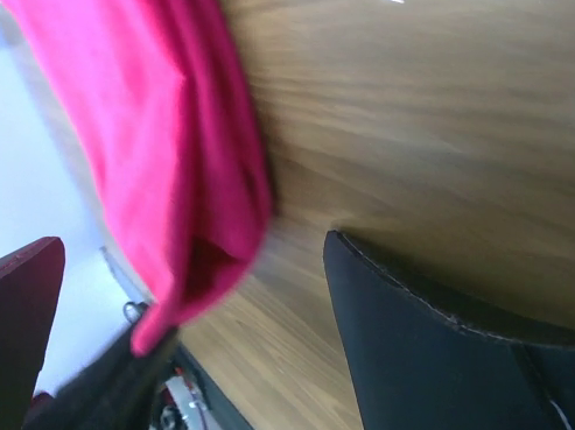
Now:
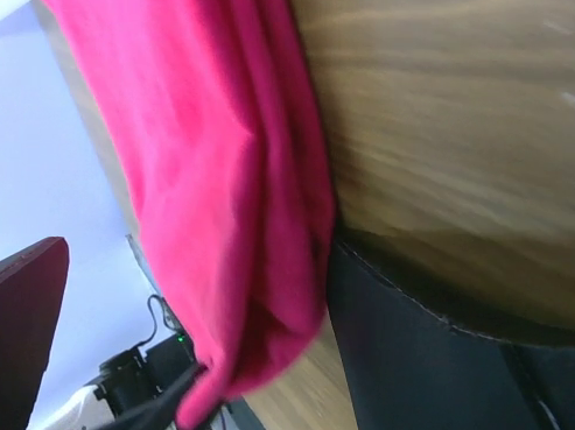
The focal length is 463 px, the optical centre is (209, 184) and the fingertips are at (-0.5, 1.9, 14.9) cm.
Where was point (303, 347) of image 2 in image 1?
[243, 270]
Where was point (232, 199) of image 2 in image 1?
[172, 136]
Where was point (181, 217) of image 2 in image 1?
[136, 175]
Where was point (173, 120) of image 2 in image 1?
[122, 87]
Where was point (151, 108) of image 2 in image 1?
[104, 83]
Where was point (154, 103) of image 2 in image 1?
[106, 76]
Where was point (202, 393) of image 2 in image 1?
[154, 319]
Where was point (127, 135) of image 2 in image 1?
[88, 118]
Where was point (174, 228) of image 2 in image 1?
[131, 189]
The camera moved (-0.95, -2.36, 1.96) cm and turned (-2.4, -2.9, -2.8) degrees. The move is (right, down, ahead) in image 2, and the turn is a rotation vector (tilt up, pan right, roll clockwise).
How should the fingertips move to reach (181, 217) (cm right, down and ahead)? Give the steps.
Match in image 1: (136, 175)
Lens distortion: small
Without the rotation = (136, 175) rotated by (2.4, 2.9, 2.8) degrees = (161, 153)
Shift in y = 153 - 217 = -64 px
Pixels from centre = 153 - 184 = -31 px
Depth = (focal length × move down - pixels from centre × move ahead) / shift = (463 × (-2.36) - (-31) × 1.96) / (-64) = (-1092.68 - (-60.76)) / (-64) = -1031.92 / (-64) = 16.1 cm
Right of the camera = (x - centre x) × depth / focal length = (181 - 209) × 16.1 / 463 = -1.0 cm
Down from the camera = (y - centre y) × depth / focal length = (217 - 184) × 16.1 / 463 = 1.1 cm
Offset = (right, down, depth) - fingertips = (-1.0, 1.1, 16.1) - (-0.5, 1.9, 14.9) = (-0.5, -0.8, 1.2) cm
If I closed now, would that point be between the fingertips? maybe
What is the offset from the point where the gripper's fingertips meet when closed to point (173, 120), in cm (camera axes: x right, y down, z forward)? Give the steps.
Match in image 1: (122, 87)
Lens distortion: small
Without the rotation = (122, 87) rotated by (2.4, 2.9, 2.8) degrees = (151, 64)
Shift in y = 64 - 120 = -56 px
Pixels from centre = 64 - 184 = -120 px
Depth = (focal length × move down - pixels from centre × move ahead) / shift = (463 × (-2.36) - (-120) × 1.96) / (-56) = (-1092.68 - (-235.2)) / (-56) = -857.48 / (-56) = 15.3 cm
Right of the camera = (x - centre x) × depth / focal length = (173 - 209) × 15.3 / 463 = -1.2 cm
Down from the camera = (y - centre y) × depth / focal length = (120 - 184) × 15.3 / 463 = -2.1 cm
Offset = (right, down, depth) - fingertips = (-1.2, -2.1, 15.3) - (-0.5, 1.9, 14.9) = (-0.7, -4.0, 0.4) cm
If I closed now, would that point be between the fingertips? no
